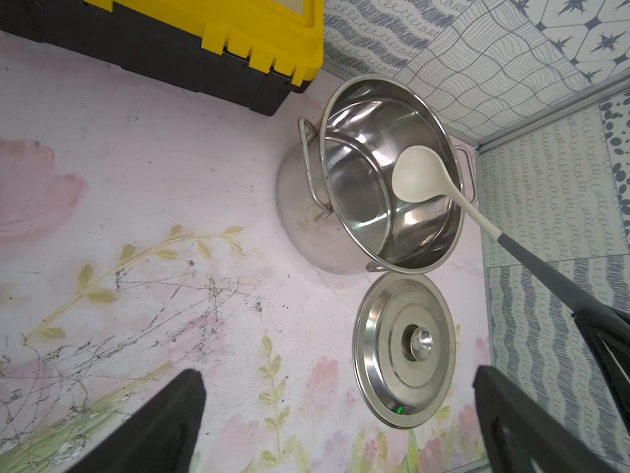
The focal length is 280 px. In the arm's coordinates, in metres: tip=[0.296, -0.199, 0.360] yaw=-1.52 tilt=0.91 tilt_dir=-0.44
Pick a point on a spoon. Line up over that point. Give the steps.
Spoon: pixel (421, 179)
Where the gripper would land: (202, 335)
Gap right in the picture ≈ 0.224 m
Gap up in the picture ≈ 0.187 m
Picture right, in the arm's axes = (cos(yaw), sin(yaw)) = (cos(-1.52), sin(-1.52)) = (0.051, -0.999)
Picture up, in the arm's axes = (-sin(yaw), cos(yaw)) = (0.999, 0.051)
Move = gap right · picture right + gap up · picture up = 0.224 · (0.051, -0.999) + 0.187 · (0.999, 0.051) = (0.198, -0.214) m
Goal = tip + move = (0.296, -0.199) + (0.198, -0.214) = (0.494, -0.413) m
Distance to move = √(0.198² + (-0.214)²) = 0.292 m
Lined up before moving (within 0.02 m)? 0.292 ≥ 0.02, so no
